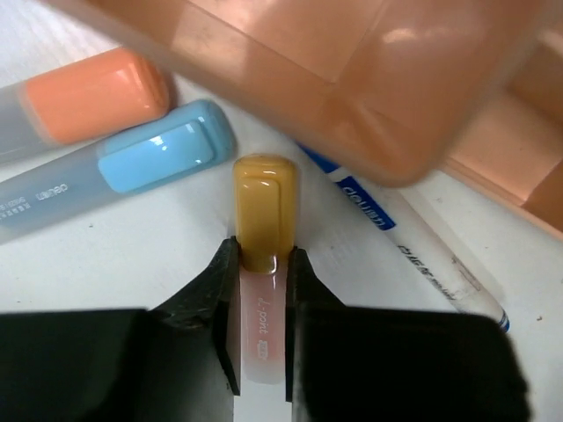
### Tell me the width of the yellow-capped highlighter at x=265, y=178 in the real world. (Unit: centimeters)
2.2 cm

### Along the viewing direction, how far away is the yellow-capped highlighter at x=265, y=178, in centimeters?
12.3 cm

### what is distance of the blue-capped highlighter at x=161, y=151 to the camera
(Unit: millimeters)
118 mm

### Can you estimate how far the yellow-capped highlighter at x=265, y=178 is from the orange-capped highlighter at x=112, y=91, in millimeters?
56 mm

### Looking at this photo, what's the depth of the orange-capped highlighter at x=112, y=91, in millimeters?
109 mm

